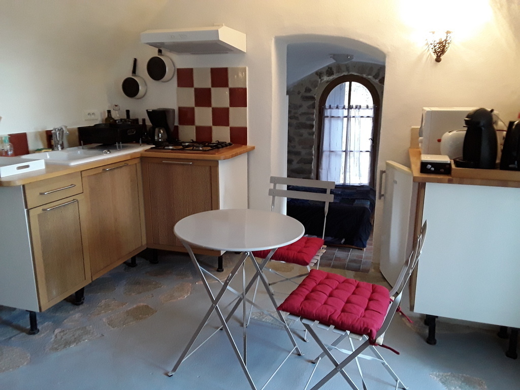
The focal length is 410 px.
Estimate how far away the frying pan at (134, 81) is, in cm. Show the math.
Opposite edges: (133, 59), (146, 93)
Physical size ≈ 30.1 cm
Size in pixels = √((146 − 133)² + (93 − 59)²) = 36 px
Distance = focal length × physical size ÷ size in pixels = 410 × 30.1 ÷ 36 = 342.8 cm
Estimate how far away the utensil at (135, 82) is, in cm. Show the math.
Opposite edges: (133, 59), (146, 92)
Physical size ≈ 30.0 cm
Size in pixels = √((146 − 133)² + (92 − 59)²) = 35 px
Distance = focal length × physical size ÷ size in pixels = 410 × 30.0 ÷ 35 = 351.4 cm
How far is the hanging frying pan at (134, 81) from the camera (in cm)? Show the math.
Opposite edges: (133, 59), (146, 93)
Physical size ≈ 30.1 cm
Size in pixels = √((146 − 133)² + (93 − 59)²) = 36 px
Distance = focal length × physical size ÷ size in pixels = 410 × 30.1 ÷ 36 = 342.8 cm
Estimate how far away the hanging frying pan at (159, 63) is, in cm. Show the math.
Opposite edges: (150, 57), (171, 79)
Physical size ≈ 24.6 cm
Size in pixels = √((171 − 150)² + (79 − 57)²) = 30 px
Distance = focal length × physical size ÷ size in pixels = 410 × 24.6 ÷ 30 = 336.2 cm
